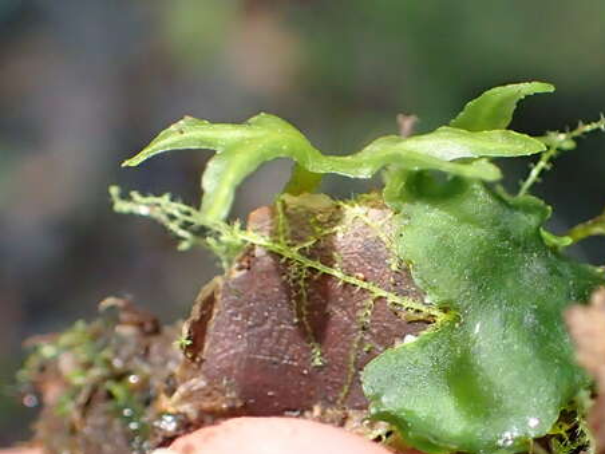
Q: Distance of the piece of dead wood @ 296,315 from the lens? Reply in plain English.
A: 7.4 cm, roughly.
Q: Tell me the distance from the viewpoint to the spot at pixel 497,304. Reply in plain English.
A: Depth: 7.0 cm.
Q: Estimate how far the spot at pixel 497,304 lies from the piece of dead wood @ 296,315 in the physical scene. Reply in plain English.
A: Around 1.2 cm, point to point.
